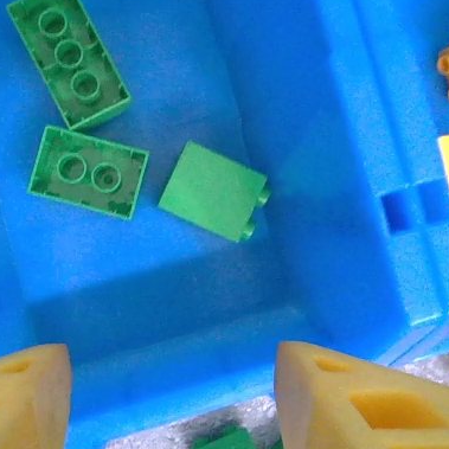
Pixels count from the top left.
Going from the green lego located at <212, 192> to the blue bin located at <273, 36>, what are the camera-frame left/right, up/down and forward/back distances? Right 1.8 cm, up 5.6 cm and back 3.5 cm.
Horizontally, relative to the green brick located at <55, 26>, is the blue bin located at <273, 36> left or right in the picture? Right.
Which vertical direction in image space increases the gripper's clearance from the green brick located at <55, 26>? Down.
